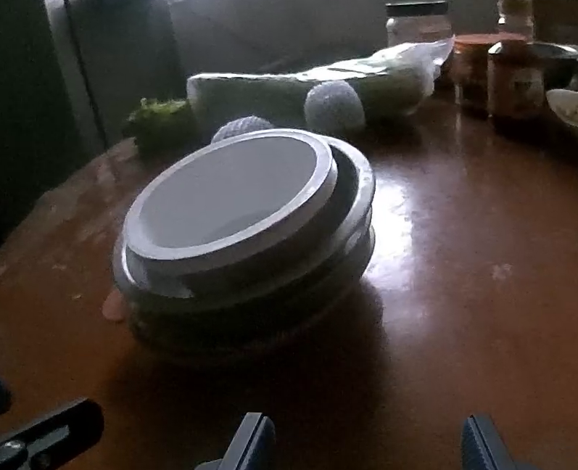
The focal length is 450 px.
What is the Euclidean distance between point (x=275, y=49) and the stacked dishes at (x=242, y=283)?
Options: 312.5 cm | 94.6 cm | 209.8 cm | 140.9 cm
140.9 cm
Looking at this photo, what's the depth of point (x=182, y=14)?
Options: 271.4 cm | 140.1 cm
140.1 cm
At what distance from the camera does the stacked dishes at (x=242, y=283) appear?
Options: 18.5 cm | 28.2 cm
18.5 cm
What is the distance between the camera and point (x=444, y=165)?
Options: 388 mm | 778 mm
388 mm
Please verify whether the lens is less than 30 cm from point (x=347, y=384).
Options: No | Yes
Yes
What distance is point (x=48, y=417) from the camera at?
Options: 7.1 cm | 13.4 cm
13.4 cm
